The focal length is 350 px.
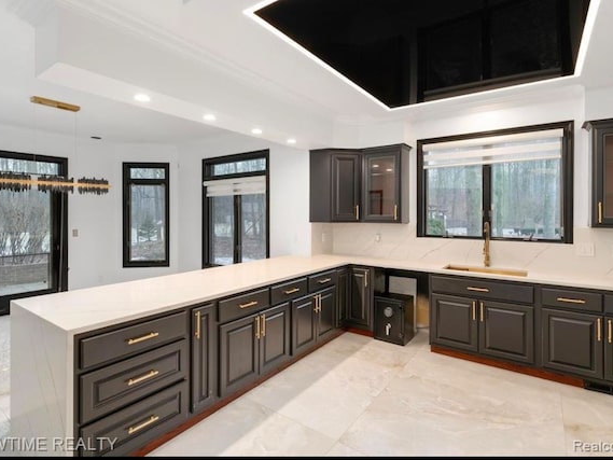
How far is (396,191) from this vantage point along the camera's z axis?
13.4 ft

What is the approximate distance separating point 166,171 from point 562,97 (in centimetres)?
563

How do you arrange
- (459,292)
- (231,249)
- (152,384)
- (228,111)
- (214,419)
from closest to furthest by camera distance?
(152,384)
(214,419)
(228,111)
(459,292)
(231,249)

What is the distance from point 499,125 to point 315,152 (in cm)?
202

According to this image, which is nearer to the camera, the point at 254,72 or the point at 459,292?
the point at 254,72

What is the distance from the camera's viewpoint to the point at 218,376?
241 centimetres

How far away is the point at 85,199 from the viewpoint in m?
5.58

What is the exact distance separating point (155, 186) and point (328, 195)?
11.5ft

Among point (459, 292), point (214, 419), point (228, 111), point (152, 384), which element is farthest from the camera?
point (459, 292)

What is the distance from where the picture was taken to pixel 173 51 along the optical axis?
2.35 metres

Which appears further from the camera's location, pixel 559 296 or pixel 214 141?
pixel 214 141

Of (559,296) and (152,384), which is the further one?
(559,296)

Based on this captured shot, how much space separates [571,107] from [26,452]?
4960 mm

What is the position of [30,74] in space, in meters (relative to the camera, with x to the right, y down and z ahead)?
(-2.50, -1.41, 3.06)

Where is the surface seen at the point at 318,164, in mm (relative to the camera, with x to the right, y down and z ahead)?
(142, -820, 4319)

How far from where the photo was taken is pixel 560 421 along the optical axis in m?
2.41

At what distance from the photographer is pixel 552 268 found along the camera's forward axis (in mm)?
3480

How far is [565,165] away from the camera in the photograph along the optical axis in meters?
3.42

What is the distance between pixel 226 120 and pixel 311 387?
7.73 ft

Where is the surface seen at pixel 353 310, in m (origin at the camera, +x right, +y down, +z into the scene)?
(0.54, 0.93, 4.02)

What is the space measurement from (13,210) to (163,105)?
13.5 feet

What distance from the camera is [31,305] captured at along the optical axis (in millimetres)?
2022

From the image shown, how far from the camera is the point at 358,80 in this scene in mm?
2940
